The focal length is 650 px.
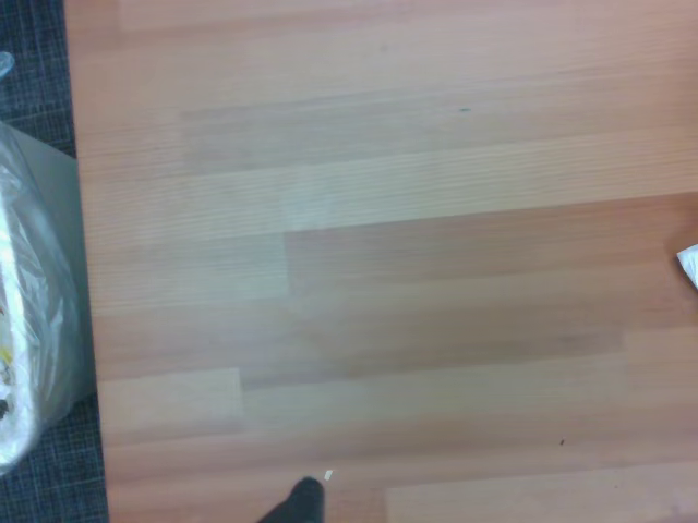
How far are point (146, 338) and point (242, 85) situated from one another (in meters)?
0.187

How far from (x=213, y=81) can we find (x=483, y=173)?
0.199 metres

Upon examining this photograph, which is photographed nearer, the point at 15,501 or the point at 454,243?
the point at 454,243

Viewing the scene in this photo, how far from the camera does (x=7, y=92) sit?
965 millimetres

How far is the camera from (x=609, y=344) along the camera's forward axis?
0.449 meters

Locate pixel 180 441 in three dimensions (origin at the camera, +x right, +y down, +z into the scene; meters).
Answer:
(-0.119, 0.119, 0.442)

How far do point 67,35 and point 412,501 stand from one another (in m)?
0.399

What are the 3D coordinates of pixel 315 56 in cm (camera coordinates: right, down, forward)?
(-3.0, -14.7, 46.0)

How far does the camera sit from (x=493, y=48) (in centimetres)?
46.1

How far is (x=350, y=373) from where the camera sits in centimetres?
44.6

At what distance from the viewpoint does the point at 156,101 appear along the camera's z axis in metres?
0.456

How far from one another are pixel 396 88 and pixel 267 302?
0.174 metres

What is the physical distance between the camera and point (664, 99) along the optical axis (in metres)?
0.458

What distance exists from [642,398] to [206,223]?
0.320 meters

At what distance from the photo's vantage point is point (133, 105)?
45.6 cm

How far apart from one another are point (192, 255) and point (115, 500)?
0.171 meters

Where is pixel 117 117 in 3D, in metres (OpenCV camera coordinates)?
(-0.166, -0.102, 0.455)

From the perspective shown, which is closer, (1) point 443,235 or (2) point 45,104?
(1) point 443,235

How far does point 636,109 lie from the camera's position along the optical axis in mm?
457

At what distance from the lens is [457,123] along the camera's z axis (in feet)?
1.501
